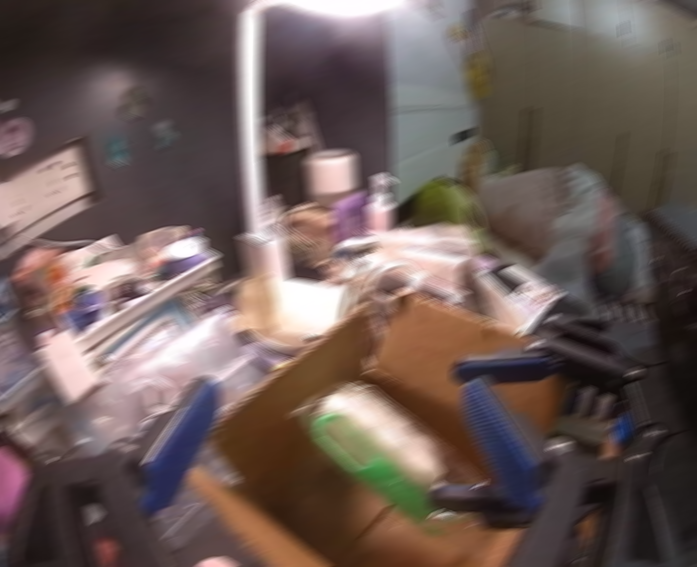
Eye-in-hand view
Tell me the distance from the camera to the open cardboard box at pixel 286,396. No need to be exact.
17 cm
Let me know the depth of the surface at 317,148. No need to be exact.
60 cm
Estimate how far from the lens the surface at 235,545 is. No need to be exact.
21 cm
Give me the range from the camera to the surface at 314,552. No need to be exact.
20 cm
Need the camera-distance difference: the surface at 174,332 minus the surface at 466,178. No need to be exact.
-108 cm
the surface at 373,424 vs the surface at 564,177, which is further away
The surface at 564,177
